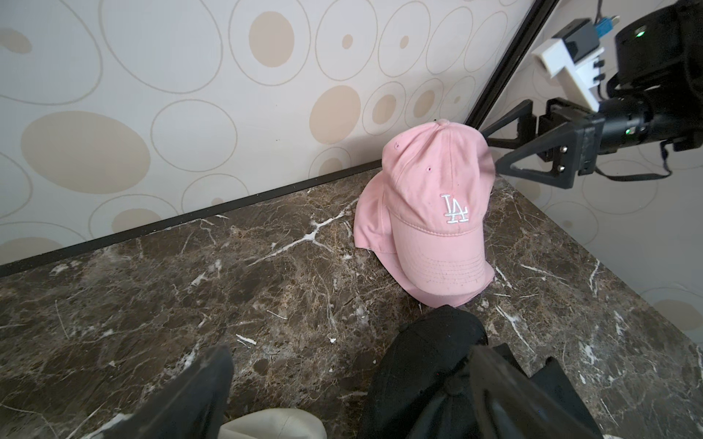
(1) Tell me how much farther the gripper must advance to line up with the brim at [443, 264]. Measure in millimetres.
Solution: 207 millimetres.
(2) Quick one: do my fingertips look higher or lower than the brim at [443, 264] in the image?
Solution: Lower.
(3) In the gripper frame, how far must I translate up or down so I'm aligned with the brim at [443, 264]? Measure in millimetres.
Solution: Down by 114 millimetres.
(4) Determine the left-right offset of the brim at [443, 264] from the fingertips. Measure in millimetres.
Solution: Right by 127 millimetres.
